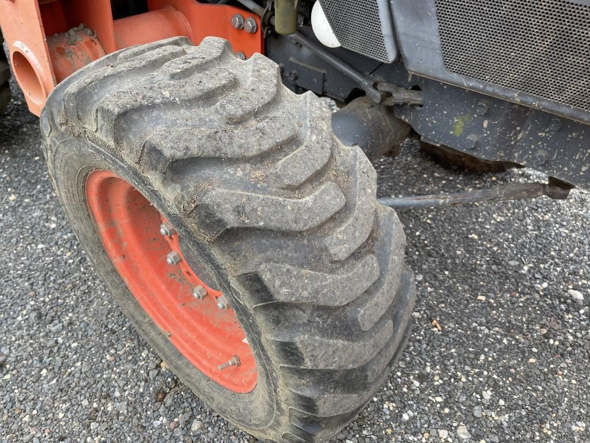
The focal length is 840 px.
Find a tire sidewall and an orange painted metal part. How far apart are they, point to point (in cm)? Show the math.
Tire sidewall: at (82, 224), depth ≈ 127.6 cm
Orange painted metal part: at (167, 282), depth ≈ 134.4 cm
Difference across the image ≈ 15.2 cm
Depth difference = 134.4 - 127.6 = 6.8 cm
Distance = √(difference across the image² + depth difference²) = √(15.2² + 6.8²) = 16.7 cm
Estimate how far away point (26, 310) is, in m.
1.456
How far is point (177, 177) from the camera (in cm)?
98.7
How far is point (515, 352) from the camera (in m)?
1.416
